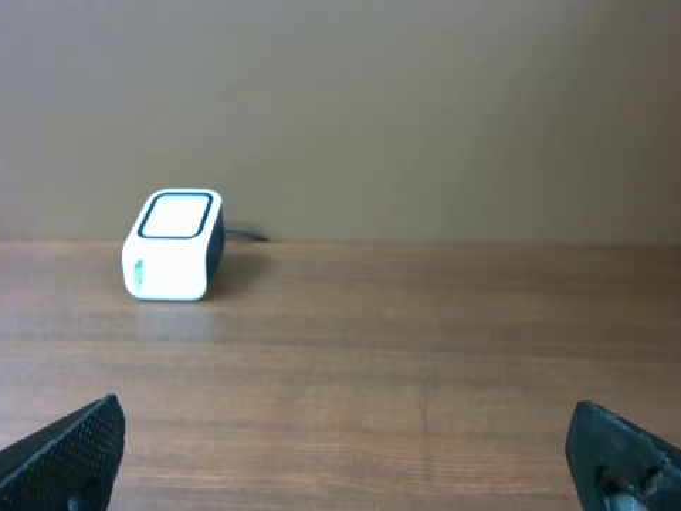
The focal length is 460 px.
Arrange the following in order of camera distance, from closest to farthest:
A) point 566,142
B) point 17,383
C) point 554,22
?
1. point 17,383
2. point 554,22
3. point 566,142

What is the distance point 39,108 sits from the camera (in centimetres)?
57.2

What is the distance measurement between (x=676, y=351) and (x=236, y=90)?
1.791 feet

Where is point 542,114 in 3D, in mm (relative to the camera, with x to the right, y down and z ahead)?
(253, -177, 569)

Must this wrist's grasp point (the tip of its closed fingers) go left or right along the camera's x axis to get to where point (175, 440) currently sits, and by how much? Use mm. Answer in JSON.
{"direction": "left", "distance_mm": 117}

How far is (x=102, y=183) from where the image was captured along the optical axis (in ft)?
2.010

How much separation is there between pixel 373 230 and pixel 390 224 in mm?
25

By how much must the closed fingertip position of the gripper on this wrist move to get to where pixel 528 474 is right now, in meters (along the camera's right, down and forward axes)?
(0.122, 0.109, 0.204)

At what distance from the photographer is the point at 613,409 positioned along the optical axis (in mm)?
353

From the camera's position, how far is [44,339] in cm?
43.4

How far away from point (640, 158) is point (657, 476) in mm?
647

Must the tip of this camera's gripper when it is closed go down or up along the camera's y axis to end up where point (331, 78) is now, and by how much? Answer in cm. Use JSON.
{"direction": "up", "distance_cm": 24.8}

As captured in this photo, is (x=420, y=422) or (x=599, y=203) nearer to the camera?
(x=420, y=422)

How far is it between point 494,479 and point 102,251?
21.41 inches

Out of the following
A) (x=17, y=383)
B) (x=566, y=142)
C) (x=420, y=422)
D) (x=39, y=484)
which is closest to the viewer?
(x=39, y=484)

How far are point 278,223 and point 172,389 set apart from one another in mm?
307

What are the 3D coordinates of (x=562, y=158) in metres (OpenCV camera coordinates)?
(0.289, -0.127, 0.592)

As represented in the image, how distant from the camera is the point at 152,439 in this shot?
1.067 feet

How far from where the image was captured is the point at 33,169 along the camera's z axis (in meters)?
0.605

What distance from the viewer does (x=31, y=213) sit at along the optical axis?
0.631 metres

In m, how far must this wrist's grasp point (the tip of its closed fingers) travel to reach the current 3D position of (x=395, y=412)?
0.272

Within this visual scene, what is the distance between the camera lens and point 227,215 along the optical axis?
630 millimetres

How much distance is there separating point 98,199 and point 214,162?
0.171 meters

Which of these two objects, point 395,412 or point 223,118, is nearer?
point 395,412

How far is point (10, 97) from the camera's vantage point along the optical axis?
566 mm

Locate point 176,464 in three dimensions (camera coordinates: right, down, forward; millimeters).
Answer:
(-108, 139, 305)

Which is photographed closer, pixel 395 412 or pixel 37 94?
pixel 395 412
